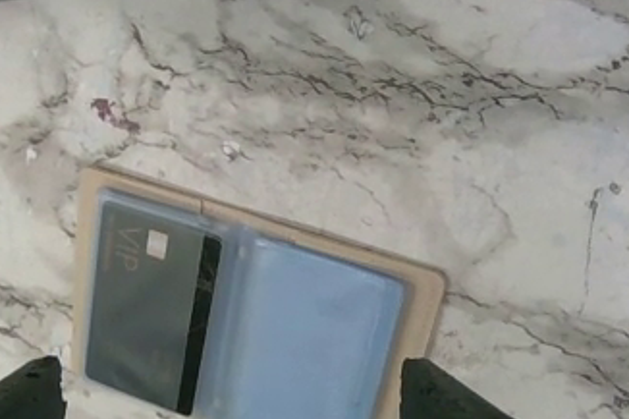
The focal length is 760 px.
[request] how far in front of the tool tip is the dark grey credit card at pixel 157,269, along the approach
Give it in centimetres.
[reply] Approx. 12.2 cm.
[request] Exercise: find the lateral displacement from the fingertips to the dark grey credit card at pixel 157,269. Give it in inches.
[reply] About 1.4 in left.
